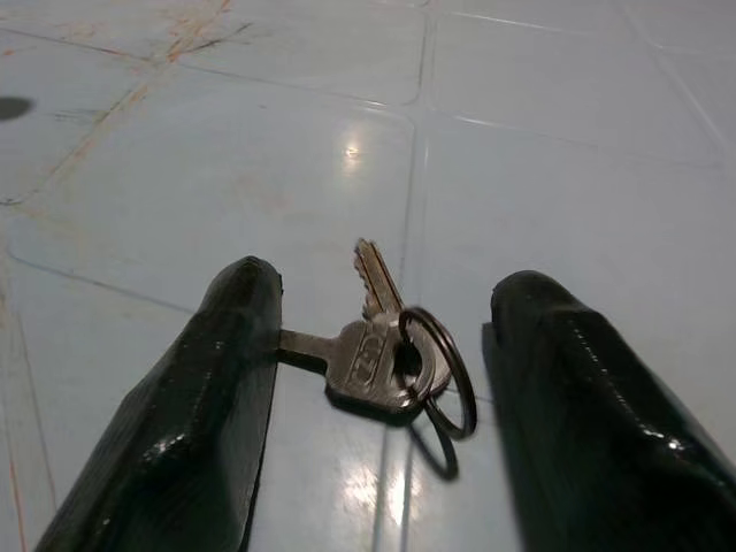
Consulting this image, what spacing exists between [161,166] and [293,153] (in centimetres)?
4.1

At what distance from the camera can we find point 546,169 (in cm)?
15.4

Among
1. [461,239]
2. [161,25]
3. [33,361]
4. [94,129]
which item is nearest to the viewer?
[33,361]

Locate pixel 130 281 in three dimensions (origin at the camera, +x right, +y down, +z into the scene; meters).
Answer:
(-0.057, 0.003, 0.115)

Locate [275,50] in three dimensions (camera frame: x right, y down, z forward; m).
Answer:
(-0.039, -0.097, 0.207)

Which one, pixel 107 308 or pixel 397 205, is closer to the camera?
pixel 107 308

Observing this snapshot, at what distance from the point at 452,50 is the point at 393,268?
0.459 feet

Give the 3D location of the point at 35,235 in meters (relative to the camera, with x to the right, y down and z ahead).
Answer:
(-0.088, -0.009, 0.125)

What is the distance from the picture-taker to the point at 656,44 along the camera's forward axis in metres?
0.229

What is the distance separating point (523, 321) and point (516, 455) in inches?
1.02

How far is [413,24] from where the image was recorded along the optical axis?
0.231m

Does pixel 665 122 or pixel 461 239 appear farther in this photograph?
pixel 665 122

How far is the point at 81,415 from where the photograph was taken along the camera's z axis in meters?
0.091

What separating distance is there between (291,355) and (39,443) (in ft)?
0.160

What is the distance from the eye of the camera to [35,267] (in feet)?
0.386

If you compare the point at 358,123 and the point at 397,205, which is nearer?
the point at 397,205

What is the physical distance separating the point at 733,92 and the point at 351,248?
0.188 metres

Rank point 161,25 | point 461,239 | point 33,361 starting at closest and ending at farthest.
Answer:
point 33,361 < point 461,239 < point 161,25

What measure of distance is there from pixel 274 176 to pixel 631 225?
10.8 cm

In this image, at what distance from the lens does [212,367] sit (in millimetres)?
67

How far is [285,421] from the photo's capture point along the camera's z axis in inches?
3.65

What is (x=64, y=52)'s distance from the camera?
0.200 meters

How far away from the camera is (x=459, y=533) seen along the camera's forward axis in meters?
0.080
